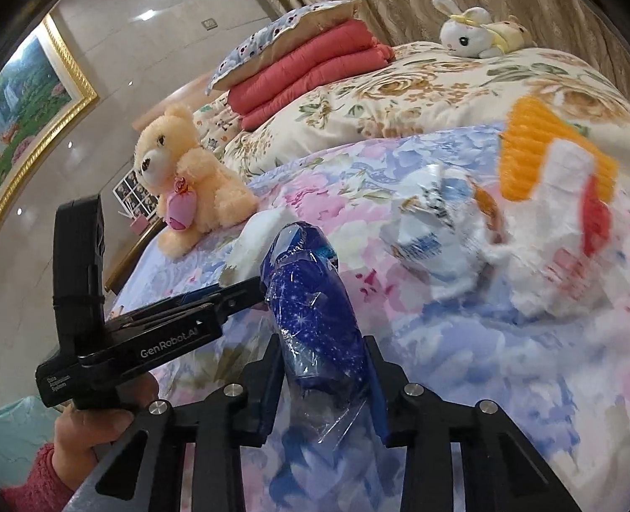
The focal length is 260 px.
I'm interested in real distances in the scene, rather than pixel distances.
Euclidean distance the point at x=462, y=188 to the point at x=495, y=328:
3.0 in
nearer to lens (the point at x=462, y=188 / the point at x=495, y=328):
The point at x=495, y=328
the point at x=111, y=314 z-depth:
17.1 in
